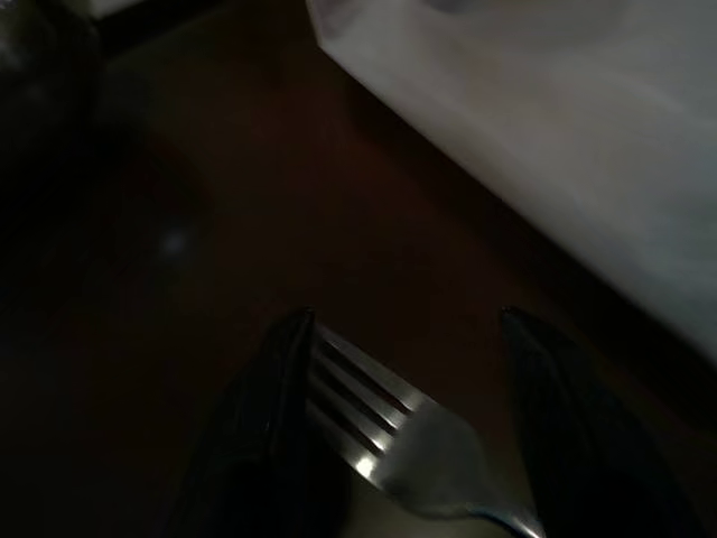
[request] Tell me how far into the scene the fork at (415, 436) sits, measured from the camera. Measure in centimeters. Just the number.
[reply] 10.3
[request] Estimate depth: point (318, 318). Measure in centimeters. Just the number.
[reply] 11.9
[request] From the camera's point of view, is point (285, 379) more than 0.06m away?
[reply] Yes
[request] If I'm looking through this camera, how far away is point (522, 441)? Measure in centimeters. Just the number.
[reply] 8.8
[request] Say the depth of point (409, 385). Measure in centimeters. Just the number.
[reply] 10.8
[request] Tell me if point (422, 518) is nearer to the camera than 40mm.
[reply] No
